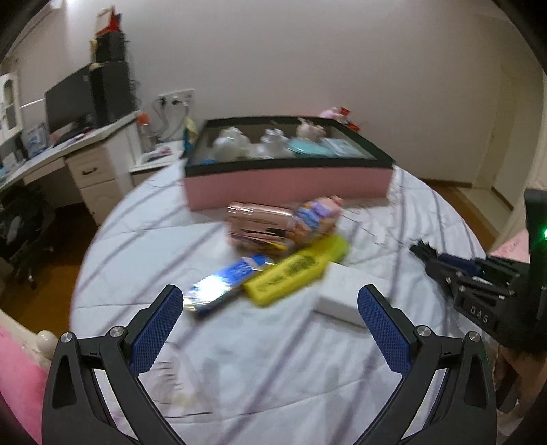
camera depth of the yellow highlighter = 0.169 m
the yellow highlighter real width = 0.027 m
